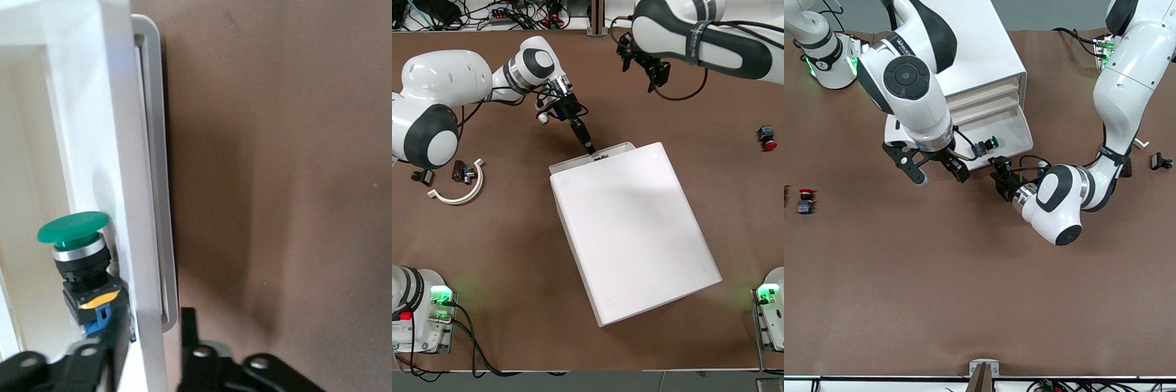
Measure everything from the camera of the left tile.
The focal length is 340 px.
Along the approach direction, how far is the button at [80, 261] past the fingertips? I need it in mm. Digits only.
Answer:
15
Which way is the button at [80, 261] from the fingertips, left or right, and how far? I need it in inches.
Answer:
left by 1.5
